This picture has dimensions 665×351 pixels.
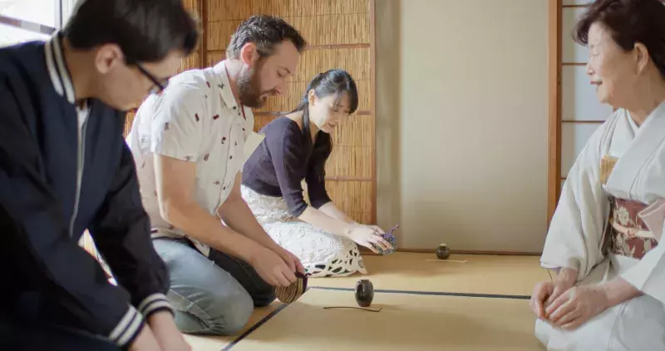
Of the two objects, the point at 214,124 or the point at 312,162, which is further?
the point at 312,162

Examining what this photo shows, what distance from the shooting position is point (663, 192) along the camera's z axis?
1.92 m

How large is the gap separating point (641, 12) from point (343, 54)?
9.97 feet

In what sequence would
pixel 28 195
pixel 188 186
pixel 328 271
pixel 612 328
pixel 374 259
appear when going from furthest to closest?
pixel 374 259 > pixel 328 271 > pixel 188 186 > pixel 612 328 > pixel 28 195

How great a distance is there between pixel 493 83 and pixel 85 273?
13.4 ft

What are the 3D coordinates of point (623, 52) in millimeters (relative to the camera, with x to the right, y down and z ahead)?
(930, -391, 2008)

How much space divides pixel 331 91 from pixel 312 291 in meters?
1.20

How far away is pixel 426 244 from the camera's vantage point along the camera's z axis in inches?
195

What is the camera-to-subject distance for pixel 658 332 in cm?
185

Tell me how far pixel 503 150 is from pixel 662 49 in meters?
2.89

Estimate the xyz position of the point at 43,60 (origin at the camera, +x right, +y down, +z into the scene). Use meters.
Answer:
(-0.58, -0.23, 1.27)

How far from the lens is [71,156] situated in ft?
4.29

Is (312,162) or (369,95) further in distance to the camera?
(369,95)

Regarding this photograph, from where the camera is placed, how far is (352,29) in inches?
191

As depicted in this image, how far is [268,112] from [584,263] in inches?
131

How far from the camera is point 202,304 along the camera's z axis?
2418 mm

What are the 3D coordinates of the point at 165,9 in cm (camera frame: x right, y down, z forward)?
(-34, -33, 127)

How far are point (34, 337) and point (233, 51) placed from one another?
1680 mm

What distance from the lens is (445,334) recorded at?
7.86ft

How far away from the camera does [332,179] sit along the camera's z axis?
4902 mm

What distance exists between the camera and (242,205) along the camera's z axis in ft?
8.88

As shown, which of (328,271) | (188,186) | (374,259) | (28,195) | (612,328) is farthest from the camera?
(374,259)
